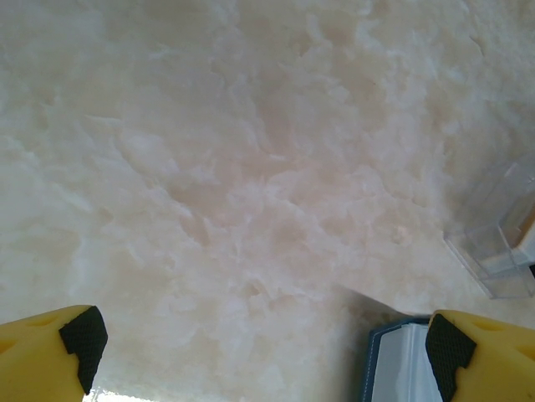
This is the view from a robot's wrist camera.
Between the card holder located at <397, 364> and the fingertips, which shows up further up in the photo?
The fingertips are further up in the photo.

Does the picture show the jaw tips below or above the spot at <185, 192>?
The jaw tips appear below the spot at <185, 192> in the picture.

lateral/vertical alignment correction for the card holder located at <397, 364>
Go 11.6 cm right and 17.9 cm down.

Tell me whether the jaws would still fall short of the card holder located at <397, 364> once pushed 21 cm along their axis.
No.

